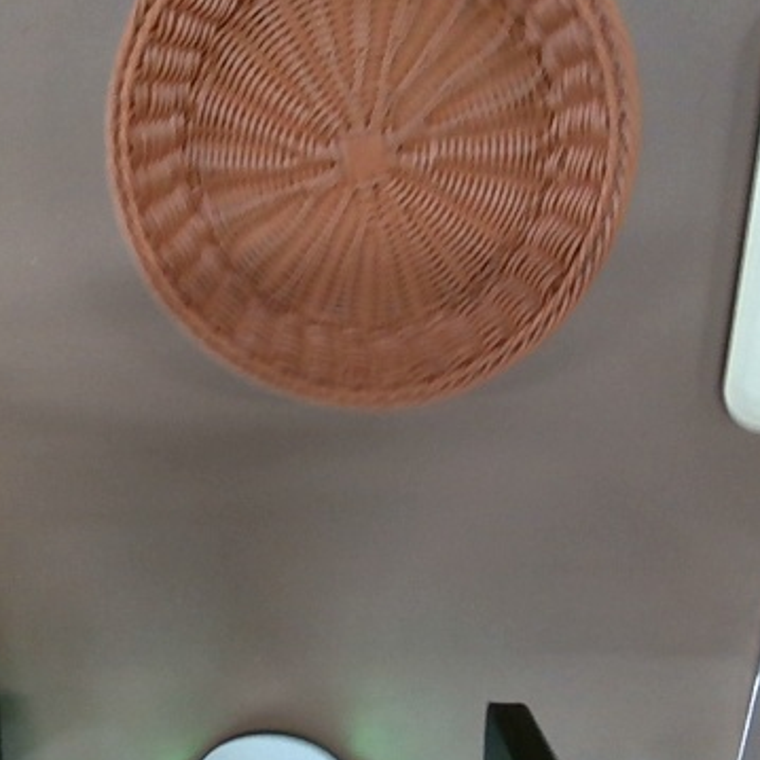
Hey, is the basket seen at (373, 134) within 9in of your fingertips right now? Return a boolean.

False

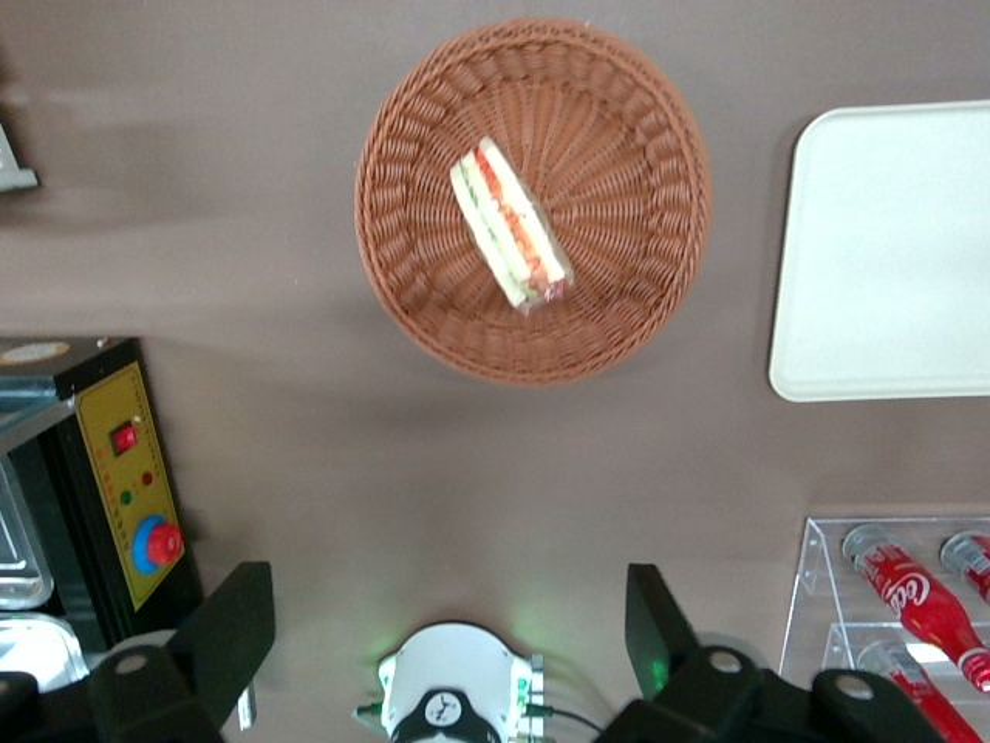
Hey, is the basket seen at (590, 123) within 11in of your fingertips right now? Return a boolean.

False

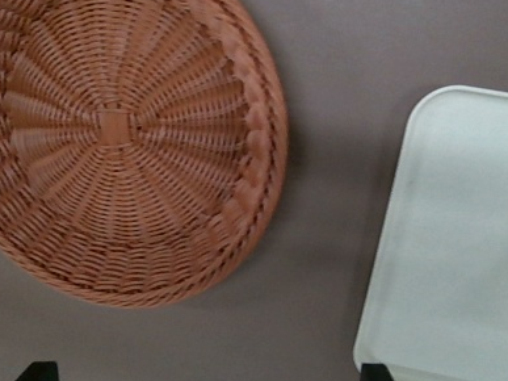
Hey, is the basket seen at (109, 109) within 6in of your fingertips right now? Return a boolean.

False

